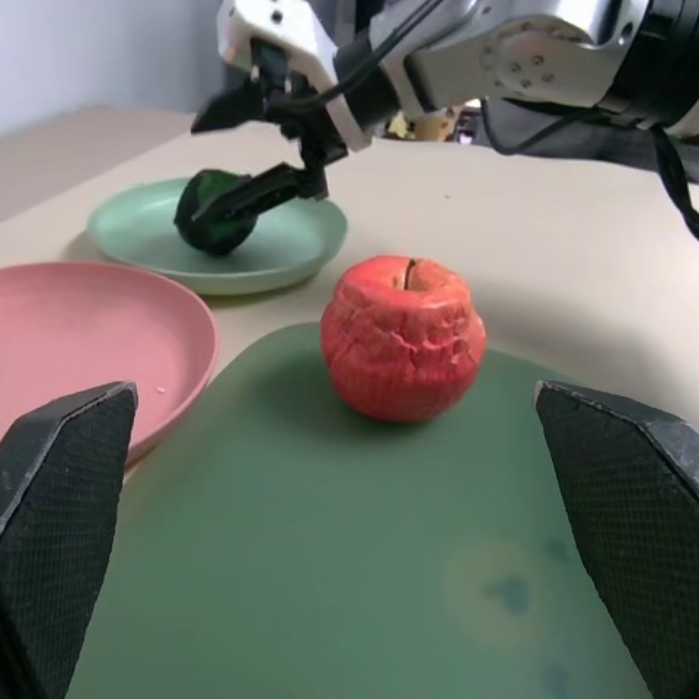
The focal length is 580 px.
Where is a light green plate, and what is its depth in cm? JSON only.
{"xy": [299, 236], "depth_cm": 45.8}
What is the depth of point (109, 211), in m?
0.449
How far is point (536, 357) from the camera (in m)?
0.331
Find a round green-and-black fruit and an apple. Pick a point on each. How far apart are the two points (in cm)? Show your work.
Round green-and-black fruit: pixel (217, 239), depth ≈ 40.6 cm
Apple: pixel (402, 331), depth ≈ 24.1 cm
Difference in the image plane ≈ 11.9 cm
Depth difference = 40.6 - 24.1 = 16.5 cm
Straight-line distance = √(difference in the image plane² + depth difference²) = √(11.9² + 16.5²) = 20.3 cm
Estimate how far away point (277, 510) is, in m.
0.232
